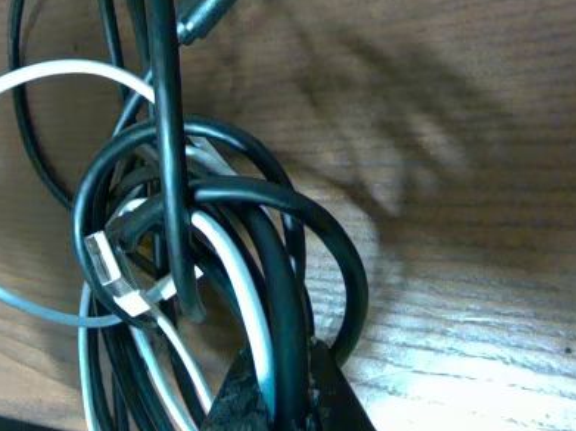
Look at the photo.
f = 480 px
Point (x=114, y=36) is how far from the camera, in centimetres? 18.1cm
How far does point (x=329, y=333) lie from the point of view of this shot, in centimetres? 15.1cm
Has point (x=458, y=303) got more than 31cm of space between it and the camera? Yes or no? No
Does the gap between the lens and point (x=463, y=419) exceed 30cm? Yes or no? No
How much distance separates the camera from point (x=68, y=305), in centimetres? 20.5cm
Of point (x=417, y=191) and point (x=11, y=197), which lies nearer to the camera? Point (x=417, y=191)
